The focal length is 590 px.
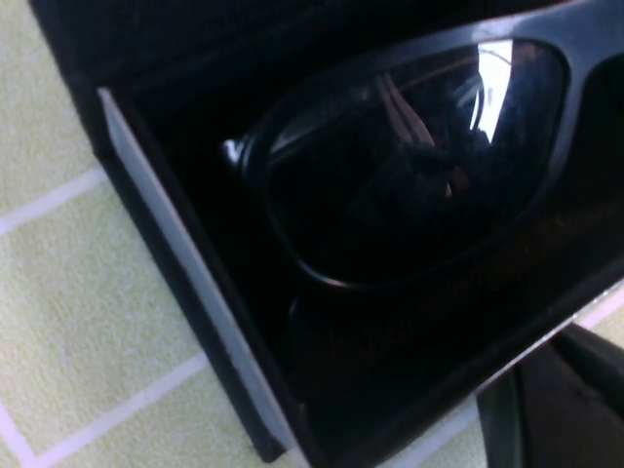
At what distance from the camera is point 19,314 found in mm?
112

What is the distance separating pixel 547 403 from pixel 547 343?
0.067 ft

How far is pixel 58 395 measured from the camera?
0.112m

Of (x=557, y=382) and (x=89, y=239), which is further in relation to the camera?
(x=89, y=239)

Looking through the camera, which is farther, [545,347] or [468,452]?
[468,452]

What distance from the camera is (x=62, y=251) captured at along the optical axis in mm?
115

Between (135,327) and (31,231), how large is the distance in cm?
2.7

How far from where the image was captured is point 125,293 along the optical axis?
0.384 feet

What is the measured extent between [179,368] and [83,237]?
0.105 ft

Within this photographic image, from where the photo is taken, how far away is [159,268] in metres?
0.119

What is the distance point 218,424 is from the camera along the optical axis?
117 millimetres

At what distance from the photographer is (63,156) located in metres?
0.118

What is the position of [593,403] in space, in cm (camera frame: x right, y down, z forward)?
(3.9, 2.2, 8.2)

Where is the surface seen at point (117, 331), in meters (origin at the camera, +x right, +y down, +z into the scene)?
(-0.037, 0.018, 0.116)

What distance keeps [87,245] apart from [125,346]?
0.070 feet

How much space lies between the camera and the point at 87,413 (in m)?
0.113

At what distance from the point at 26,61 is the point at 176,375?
70 mm

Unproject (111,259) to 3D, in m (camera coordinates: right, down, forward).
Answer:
(-0.039, 0.004, 0.117)

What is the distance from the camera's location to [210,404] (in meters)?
0.118

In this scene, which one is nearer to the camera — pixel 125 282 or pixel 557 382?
pixel 557 382

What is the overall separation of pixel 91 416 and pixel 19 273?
3.1cm
